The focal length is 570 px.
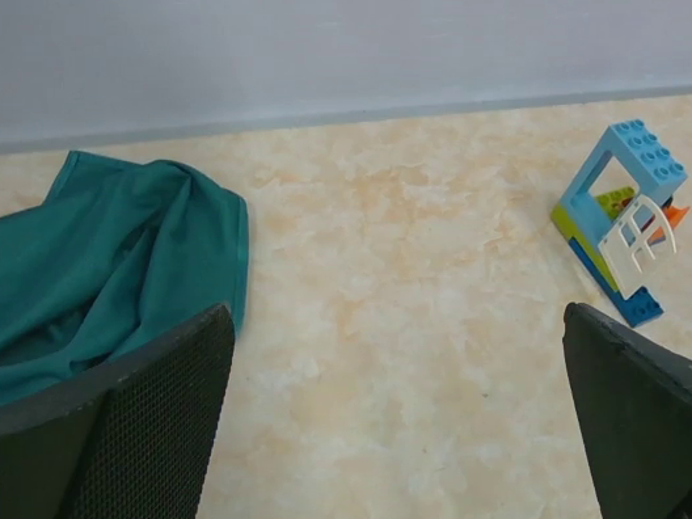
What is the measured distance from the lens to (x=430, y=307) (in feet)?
1.511

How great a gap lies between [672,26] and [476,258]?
376 mm

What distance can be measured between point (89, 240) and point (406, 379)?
255 mm

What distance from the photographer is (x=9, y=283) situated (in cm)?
42.9

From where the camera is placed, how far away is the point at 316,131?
1.859ft

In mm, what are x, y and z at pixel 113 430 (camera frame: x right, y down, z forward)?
(-35, 26, 90)

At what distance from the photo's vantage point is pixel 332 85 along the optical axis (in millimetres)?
572

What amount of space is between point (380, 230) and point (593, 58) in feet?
1.097

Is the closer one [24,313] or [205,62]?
[24,313]

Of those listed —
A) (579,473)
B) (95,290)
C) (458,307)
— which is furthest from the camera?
(458,307)

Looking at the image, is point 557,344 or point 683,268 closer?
point 557,344

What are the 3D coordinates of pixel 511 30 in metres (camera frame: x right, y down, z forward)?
(0.170, -0.234, 0.558)

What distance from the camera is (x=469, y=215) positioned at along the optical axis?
0.518 m

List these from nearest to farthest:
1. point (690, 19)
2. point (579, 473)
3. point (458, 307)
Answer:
point (579, 473) < point (458, 307) < point (690, 19)

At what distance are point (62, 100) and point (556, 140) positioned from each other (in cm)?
48.2

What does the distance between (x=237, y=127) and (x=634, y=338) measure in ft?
1.672

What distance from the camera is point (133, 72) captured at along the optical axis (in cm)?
51.9

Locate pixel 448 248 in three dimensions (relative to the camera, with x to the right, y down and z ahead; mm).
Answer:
(92, -10, 495)

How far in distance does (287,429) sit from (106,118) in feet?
1.135

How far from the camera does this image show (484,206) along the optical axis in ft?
1.720

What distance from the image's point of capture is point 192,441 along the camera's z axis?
12.3 centimetres

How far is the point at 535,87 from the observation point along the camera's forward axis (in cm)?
62.7
